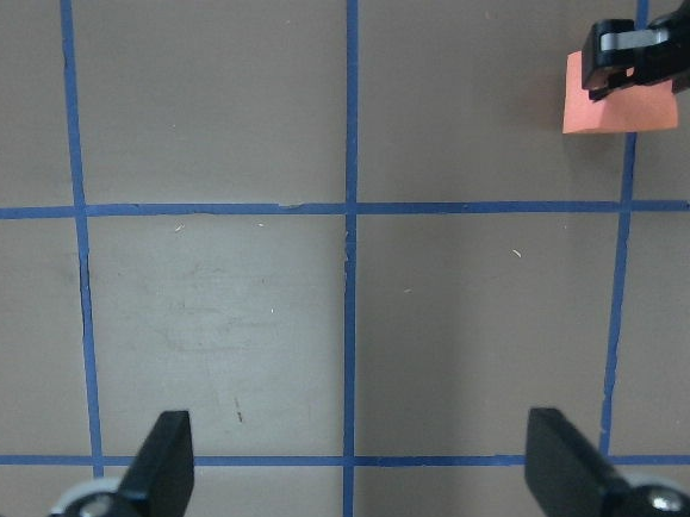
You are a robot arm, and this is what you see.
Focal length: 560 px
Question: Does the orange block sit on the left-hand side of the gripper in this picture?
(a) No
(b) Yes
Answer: a

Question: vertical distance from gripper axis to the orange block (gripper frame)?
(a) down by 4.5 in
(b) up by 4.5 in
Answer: b

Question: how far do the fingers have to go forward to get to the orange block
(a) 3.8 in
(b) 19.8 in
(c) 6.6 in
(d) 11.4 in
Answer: d

